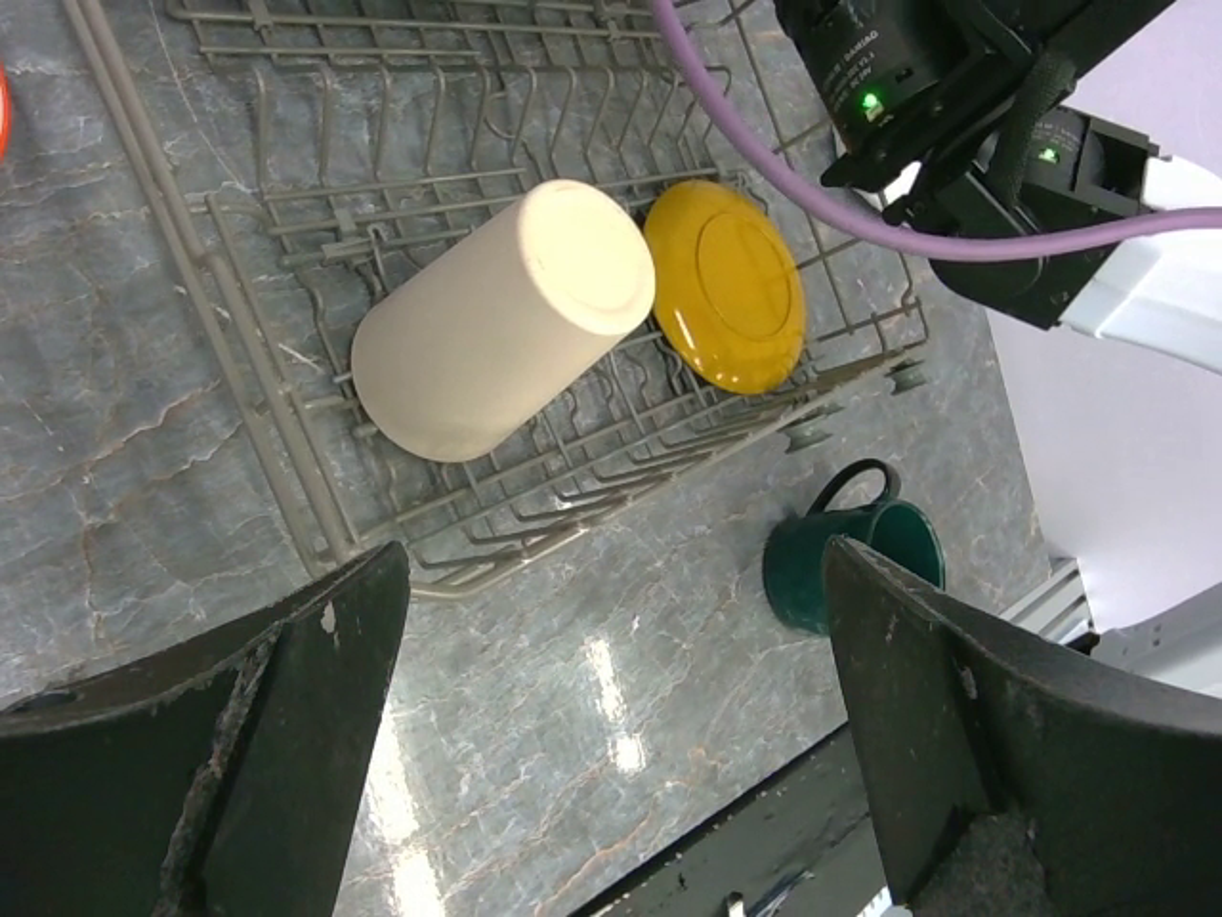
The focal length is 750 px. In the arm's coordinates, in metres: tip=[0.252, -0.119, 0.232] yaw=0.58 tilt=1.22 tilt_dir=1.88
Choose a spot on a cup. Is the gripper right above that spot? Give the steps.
Cup: at (501, 316)
Where the gripper would land: (309, 607)
Offset right in the picture ~ 0.024 m
Offset up in the picture ~ 0.097 m
Picture right, in the arm's axes = (cos(yaw), sin(yaw)) = (cos(0.58), sin(0.58)) = (0.836, 0.548)
Picture up, in the arm's axes = (-sin(yaw), cos(yaw)) = (-0.548, 0.836)
Move = offset right * picture right + offset up * picture up = 0.024 * (0.836, 0.548) + 0.097 * (-0.548, 0.836) = (-0.033, 0.094) m
New position = tip + move = (0.252, -0.119) + (-0.033, 0.094) = (0.219, -0.025) m
Distance to move = sqrt((-0.033)**2 + 0.094**2) = 0.100 m
Lined up (within 0.02 m)? 0.100 >= 0.02, so no
